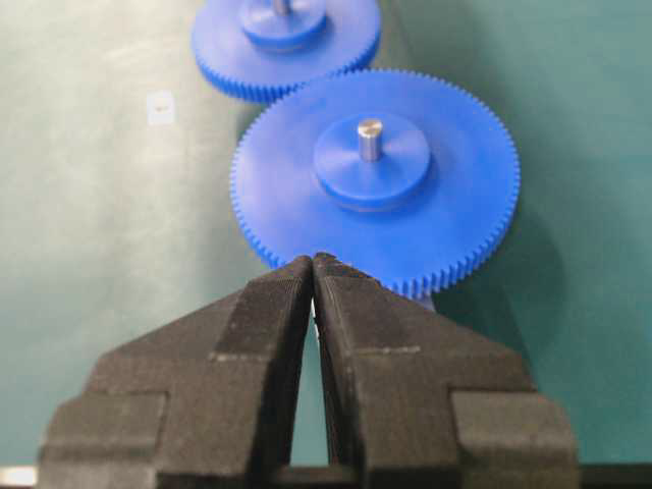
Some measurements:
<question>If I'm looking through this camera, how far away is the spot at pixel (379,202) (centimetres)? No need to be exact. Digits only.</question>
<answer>33</answer>
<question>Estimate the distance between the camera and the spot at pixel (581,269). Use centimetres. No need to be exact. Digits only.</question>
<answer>36</answer>
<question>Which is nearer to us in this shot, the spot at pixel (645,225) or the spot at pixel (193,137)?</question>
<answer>spot at pixel (645,225)</answer>
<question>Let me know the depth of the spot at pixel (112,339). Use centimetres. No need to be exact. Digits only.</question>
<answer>37</answer>
